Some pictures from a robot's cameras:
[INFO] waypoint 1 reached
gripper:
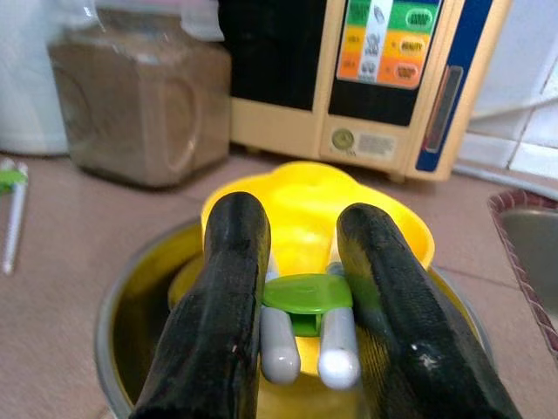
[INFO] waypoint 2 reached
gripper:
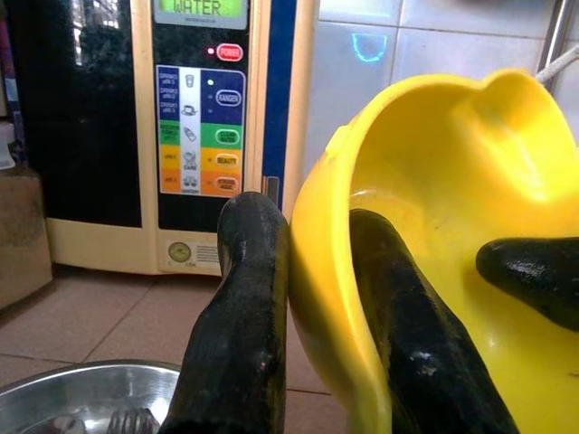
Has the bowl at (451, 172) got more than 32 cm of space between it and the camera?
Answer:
No
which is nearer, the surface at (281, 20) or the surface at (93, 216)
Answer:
The surface at (281, 20)
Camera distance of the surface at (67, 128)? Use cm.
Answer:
Around 29.7 cm
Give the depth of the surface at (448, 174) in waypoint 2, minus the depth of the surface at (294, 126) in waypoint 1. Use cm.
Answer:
-18.9 cm
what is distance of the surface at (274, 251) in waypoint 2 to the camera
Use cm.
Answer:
Around 7.5 cm
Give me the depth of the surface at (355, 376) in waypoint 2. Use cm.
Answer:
Around 6.2 cm
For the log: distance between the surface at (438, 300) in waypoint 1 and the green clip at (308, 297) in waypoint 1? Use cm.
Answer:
Around 3.0 cm
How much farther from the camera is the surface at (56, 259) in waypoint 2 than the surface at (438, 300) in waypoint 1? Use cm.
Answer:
26.9 cm
